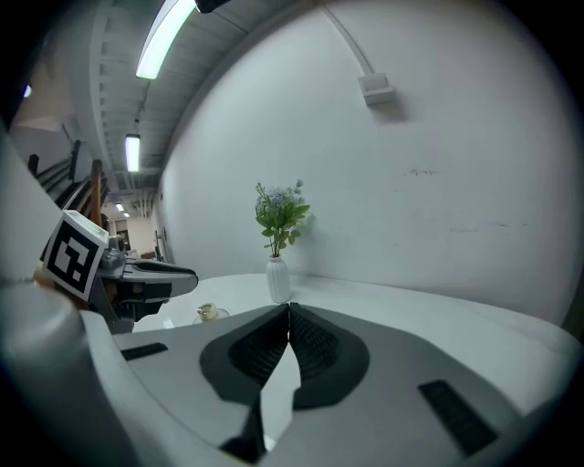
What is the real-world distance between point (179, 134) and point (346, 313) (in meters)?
2.394

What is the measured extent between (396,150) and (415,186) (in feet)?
0.345

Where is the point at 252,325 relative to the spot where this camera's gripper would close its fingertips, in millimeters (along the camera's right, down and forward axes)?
(-18, 5, -30)

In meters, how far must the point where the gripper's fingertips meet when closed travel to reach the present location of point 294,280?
0.369

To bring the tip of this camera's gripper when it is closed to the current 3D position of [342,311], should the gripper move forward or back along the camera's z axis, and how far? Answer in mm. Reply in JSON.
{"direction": "forward", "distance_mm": 171}

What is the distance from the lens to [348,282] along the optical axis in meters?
0.393

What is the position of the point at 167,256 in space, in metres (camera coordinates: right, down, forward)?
(-2.890, 0.537, 2.530)

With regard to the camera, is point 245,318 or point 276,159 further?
point 276,159

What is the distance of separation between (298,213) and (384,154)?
0.914 ft

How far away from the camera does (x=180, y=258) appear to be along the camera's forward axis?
173.5 centimetres

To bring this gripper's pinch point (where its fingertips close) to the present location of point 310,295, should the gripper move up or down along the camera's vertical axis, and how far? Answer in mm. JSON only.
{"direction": "down", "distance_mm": 118}

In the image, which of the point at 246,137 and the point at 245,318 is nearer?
the point at 245,318

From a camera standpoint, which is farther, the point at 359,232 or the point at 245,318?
the point at 359,232

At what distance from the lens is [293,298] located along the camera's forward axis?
35.4 cm

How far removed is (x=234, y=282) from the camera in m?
0.488

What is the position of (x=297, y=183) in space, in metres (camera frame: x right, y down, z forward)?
(0.016, -0.137, 0.366)

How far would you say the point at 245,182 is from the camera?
1.965ft

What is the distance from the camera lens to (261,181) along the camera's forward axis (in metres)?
0.545

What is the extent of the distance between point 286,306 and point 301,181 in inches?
13.06

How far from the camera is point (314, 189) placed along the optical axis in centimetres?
42.3

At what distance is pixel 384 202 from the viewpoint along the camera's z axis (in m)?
0.316

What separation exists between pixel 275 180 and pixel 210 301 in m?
0.474

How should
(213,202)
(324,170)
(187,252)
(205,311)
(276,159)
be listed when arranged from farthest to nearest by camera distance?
(187,252) > (213,202) > (276,159) > (324,170) > (205,311)

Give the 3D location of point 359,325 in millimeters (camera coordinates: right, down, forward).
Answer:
(43, 59, 75)

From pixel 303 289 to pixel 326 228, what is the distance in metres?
0.200

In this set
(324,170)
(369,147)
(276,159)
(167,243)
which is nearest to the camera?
(369,147)

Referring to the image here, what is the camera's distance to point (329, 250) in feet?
1.394
